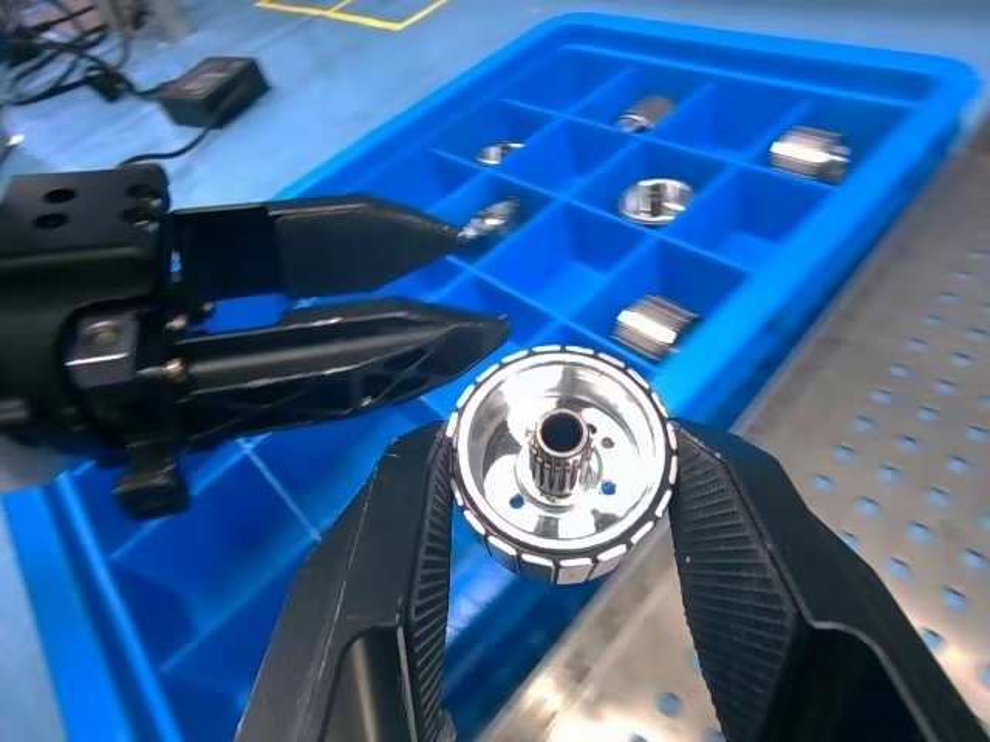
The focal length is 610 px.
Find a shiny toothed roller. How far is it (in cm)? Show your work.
Pixel: (562, 436)
Endpoints: (480, 539), (642, 377)
Apparent size = √((642 - 480)² + (539 - 377)²) = 229 px
Actual size ≈ 3.9 cm
Distance = focal length × actual size / apparent size = 610 × 3.9 / 229 = 10.4 cm
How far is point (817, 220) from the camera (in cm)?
21.2
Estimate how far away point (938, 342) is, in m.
0.23
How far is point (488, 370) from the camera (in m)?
0.11
